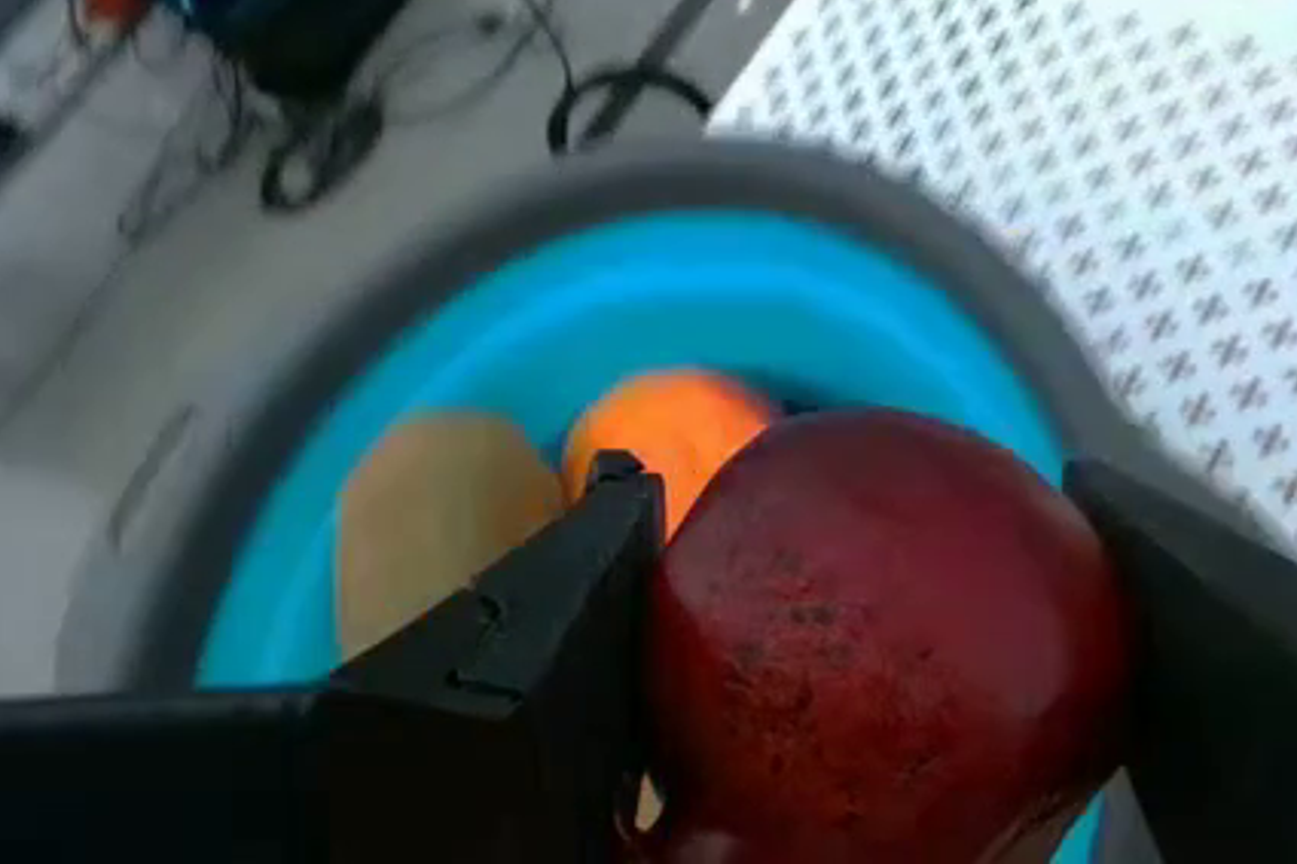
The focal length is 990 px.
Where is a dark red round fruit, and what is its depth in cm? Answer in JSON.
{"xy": [886, 627], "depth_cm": 7.6}
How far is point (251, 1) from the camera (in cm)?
212.7
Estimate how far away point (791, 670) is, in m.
0.075
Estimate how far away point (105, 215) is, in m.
2.479
